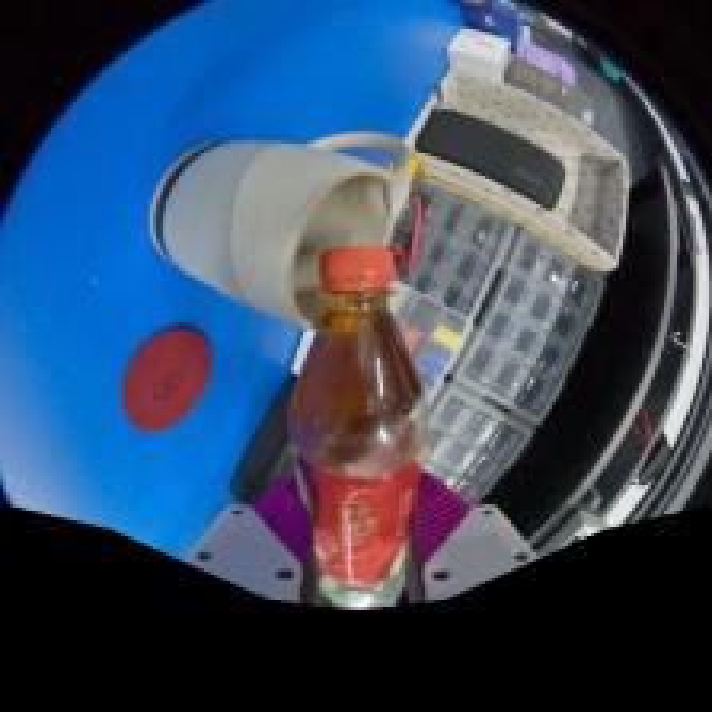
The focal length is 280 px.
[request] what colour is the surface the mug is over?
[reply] bright blue
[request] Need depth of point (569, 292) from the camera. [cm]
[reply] In this image, the depth of point (569, 292) is roughly 33.8 cm.
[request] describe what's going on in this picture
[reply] a gripper at the bottom of a fisheye view is holding a bottle of dark drink close to a tipped mug. they're over a bright blue surface with a round disc on it. clear compartment boxes and a patterned bin with a dark case in it sit off to the right.
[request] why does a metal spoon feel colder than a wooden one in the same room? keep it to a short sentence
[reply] metal conducts heat away from your hand faster than wood does.
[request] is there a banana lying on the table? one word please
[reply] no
